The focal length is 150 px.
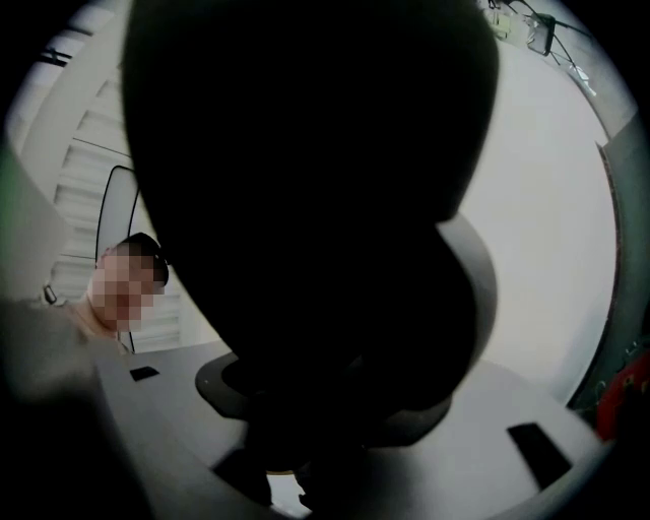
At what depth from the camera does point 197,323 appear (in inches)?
34.77

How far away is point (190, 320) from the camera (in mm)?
942

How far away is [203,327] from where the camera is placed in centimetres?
83.7
